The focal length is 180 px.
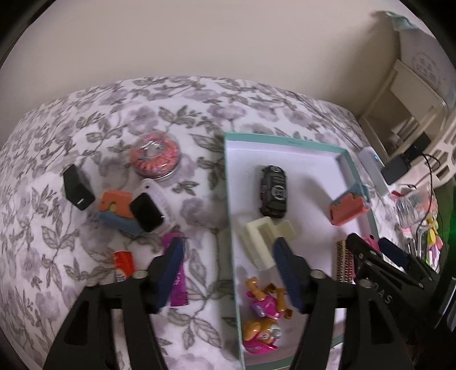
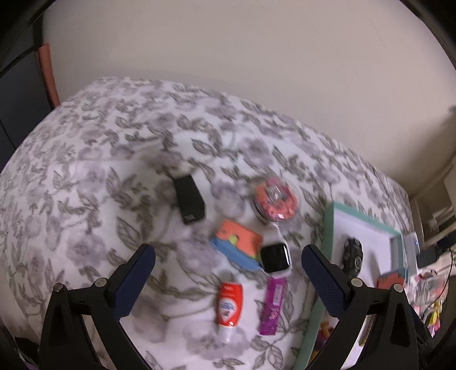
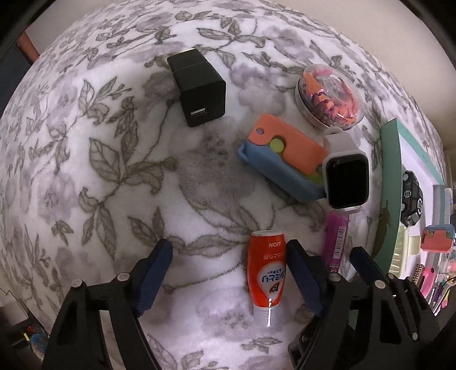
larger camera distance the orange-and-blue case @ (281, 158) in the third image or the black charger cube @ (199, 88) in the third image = orange-and-blue case
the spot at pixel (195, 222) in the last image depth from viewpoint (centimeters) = 12.1
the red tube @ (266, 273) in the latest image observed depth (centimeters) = 10.2
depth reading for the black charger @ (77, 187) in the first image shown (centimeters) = 15.7
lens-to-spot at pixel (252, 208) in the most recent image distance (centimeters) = 12.5
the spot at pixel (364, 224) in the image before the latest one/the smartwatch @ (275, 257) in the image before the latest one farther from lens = spot at pixel (364, 224) in the image before the latest one
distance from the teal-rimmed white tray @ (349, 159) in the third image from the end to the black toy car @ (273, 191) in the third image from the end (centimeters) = 19.2
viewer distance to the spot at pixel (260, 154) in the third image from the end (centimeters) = 25.8
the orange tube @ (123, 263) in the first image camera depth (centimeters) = 14.8
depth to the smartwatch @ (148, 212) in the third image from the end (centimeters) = 15.8
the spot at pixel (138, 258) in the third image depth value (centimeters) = 11.4
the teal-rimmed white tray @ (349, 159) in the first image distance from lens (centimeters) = 25.9
